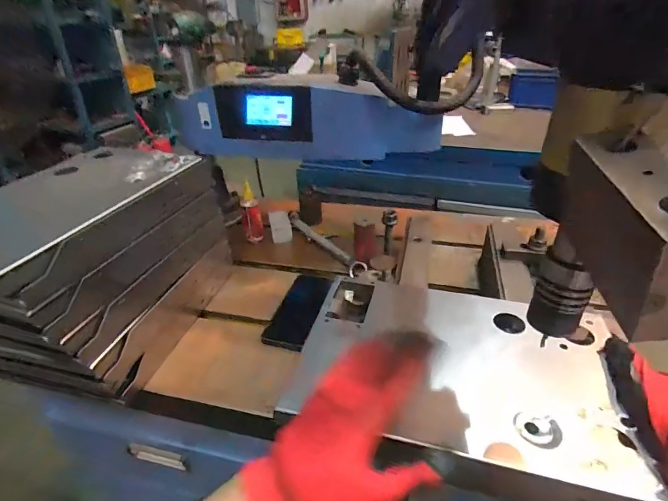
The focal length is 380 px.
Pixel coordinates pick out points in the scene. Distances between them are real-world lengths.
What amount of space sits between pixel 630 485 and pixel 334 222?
0.698 meters

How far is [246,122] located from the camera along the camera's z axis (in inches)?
31.44

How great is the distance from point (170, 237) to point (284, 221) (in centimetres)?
35.3

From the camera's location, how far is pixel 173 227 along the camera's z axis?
505 millimetres

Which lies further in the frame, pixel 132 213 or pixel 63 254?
pixel 132 213

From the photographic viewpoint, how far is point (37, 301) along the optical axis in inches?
14.39

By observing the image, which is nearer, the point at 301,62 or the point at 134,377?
the point at 134,377

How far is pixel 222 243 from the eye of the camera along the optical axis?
0.644 m

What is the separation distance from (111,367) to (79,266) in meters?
0.138

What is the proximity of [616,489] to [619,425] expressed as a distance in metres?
0.055

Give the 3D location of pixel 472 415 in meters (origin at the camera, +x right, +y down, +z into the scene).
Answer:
(0.123, 0.146, 0.337)

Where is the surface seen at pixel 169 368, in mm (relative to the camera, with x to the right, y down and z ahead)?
(-229, 165, 529)

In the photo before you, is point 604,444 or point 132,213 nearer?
point 604,444

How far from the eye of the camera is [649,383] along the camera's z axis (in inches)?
12.06

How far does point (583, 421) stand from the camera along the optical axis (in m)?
0.317

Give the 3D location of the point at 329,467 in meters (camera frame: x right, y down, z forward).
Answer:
(-0.003, 0.135, 0.237)

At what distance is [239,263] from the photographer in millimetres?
711

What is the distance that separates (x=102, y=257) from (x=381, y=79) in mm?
519

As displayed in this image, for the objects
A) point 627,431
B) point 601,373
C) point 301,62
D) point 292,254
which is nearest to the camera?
point 627,431

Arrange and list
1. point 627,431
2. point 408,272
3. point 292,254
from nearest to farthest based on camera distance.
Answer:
point 627,431 → point 408,272 → point 292,254

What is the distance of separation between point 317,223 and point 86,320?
0.536 m

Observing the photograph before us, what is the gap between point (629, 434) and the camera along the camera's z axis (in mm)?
303

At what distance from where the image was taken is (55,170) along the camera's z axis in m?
0.556
